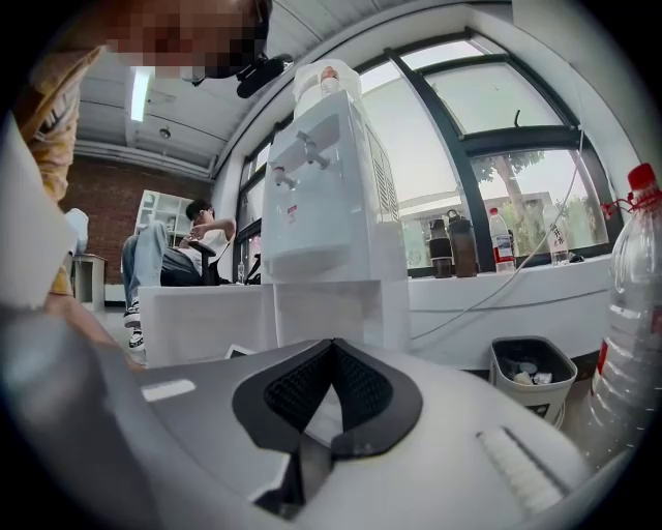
Compute the depth of the point at [300, 121] in camera coordinates. (Unit: centimetres) No need to be exact.
31 cm.
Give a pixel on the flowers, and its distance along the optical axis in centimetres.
Can't see any flowers.
